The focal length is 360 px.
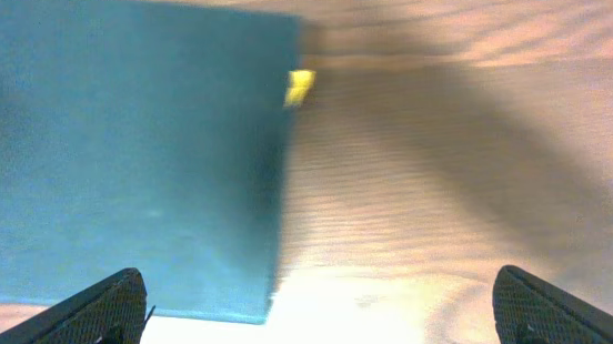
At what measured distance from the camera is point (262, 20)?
215 millimetres

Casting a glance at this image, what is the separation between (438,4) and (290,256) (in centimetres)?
25.8

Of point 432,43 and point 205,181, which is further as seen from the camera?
point 432,43

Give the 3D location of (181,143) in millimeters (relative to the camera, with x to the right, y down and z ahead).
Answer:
(-68, -16, 198)

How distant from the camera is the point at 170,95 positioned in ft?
0.667

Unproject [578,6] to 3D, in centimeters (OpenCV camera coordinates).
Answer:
(25.4, -15.5, 32.5)

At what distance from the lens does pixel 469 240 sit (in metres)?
0.283

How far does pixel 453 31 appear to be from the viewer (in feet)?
1.038

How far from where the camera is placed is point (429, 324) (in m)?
0.271

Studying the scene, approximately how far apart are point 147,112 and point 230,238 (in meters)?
0.084

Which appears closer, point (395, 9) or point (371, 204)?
point (371, 204)

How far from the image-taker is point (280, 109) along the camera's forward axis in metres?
0.205

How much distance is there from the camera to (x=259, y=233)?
0.628ft

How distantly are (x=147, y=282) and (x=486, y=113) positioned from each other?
0.284 metres

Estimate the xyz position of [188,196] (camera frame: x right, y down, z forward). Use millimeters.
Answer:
(-63, 13, 193)

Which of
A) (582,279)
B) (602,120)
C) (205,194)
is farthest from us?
(602,120)

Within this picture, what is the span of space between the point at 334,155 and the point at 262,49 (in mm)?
112

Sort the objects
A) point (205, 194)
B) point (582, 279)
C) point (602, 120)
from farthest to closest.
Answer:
1. point (602, 120)
2. point (582, 279)
3. point (205, 194)

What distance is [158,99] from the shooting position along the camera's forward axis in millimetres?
203

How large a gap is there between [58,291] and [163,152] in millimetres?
86

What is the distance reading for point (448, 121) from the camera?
30.1 centimetres

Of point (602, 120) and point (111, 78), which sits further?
point (602, 120)

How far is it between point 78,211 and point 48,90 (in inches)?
2.85
